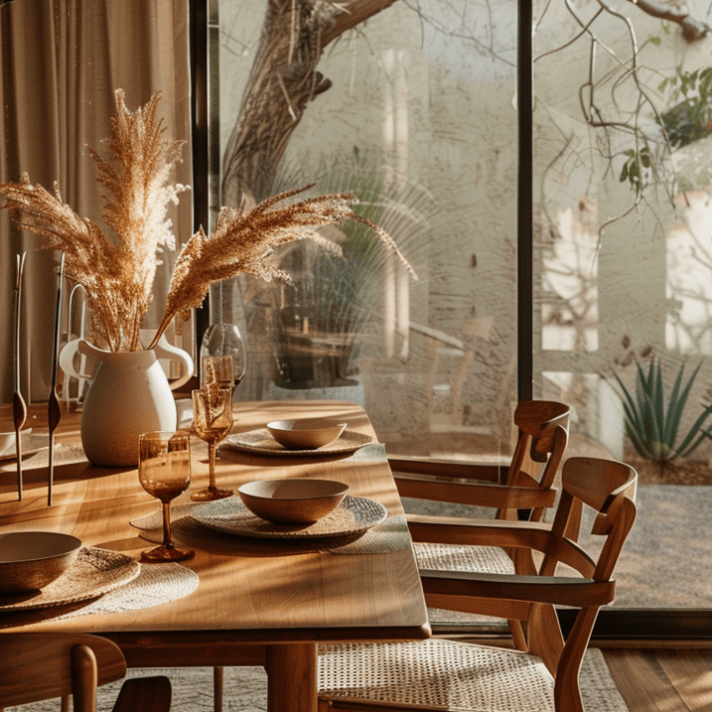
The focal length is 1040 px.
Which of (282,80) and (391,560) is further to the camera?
(282,80)

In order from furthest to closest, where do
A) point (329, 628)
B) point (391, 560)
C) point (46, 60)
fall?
point (46, 60), point (391, 560), point (329, 628)

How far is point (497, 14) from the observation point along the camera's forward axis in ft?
11.2

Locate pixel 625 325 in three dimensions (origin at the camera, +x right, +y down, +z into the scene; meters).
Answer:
(0.90, -0.10, 3.48)

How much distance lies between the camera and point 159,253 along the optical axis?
3.37 meters

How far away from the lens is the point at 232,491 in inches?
74.1

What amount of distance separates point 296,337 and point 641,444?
3.99 feet

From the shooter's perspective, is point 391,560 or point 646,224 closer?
point 391,560

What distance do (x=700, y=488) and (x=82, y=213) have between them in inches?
87.2

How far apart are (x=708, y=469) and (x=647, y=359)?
422 millimetres

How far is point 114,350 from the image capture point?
2.16 m

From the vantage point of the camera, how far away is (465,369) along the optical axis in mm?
3488

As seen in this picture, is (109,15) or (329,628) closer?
(329,628)

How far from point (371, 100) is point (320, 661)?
7.00ft

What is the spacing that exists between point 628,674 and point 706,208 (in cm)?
152

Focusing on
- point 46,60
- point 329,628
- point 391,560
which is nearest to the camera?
point 329,628

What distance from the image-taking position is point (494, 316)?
3.48m

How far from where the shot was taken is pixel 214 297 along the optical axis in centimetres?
351

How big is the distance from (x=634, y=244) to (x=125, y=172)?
1.93 meters

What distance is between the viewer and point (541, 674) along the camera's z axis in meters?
1.82

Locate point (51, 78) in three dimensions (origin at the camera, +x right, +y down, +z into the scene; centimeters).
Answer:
(-95, -87, 328)

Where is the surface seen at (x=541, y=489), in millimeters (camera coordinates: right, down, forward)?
(411, 295, 2304)

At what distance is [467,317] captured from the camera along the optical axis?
349cm
